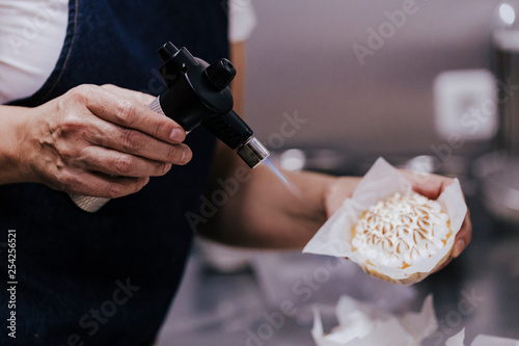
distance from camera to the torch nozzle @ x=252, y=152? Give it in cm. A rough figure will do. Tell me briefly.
The distance from the camera to the torch nozzle @ x=252, y=152 is 51 cm.
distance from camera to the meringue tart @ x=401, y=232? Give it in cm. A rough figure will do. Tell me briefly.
The distance from the camera to the meringue tart @ x=401, y=232 is 56 cm.
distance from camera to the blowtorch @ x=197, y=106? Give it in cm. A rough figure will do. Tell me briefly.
The distance from the camera to the blowtorch @ x=197, y=106 is 47 cm.
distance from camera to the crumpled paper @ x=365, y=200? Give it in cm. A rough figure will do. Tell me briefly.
The distance from the camera to the crumpled paper @ x=365, y=200 is 63 cm.
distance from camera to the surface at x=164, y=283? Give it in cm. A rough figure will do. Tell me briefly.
The distance from the camera to the surface at x=164, y=283 is 68 cm.
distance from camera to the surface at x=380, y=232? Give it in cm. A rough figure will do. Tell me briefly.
The distance from the camera to the surface at x=380, y=232 is 57 cm.
